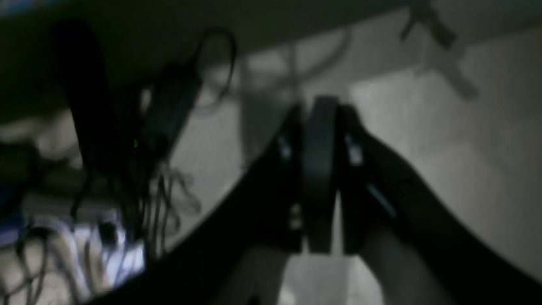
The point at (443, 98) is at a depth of 66.2 cm.
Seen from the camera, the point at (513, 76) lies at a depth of 68.5 cm.
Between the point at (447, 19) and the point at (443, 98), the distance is 15.6 cm.
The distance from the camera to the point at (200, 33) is 57.4 cm.
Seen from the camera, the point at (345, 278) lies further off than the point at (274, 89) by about 10.6 cm.
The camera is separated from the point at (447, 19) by 65.8 cm.
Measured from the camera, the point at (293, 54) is 60.3 cm away.
